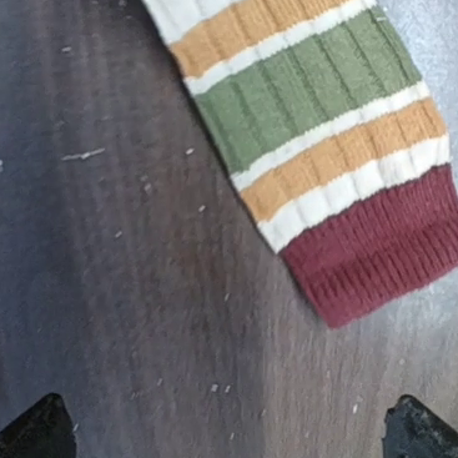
[request] Interpolating halfway from the striped sock at (x=306, y=86) toward the red cuff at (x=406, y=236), is the new point to the right or left of where you started?
[reply] right
[request] If the red cuff were slid straight toward the striped sock at (x=306, y=86), would it move right or left across the image?
[reply] left
[request] Starting a slow upward pan at the bottom of the picture, which would a viewer see before the other: the red cuff or the striped sock at (x=306, y=86)?
[reply] the red cuff
